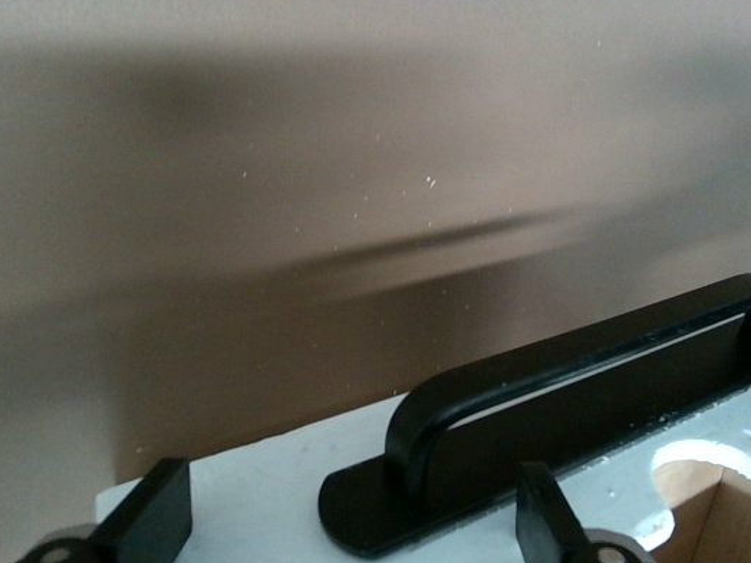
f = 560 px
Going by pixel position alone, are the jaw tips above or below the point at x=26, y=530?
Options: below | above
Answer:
above
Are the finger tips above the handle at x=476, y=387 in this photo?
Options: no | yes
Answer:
no
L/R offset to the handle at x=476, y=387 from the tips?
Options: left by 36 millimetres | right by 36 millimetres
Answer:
right by 36 millimetres
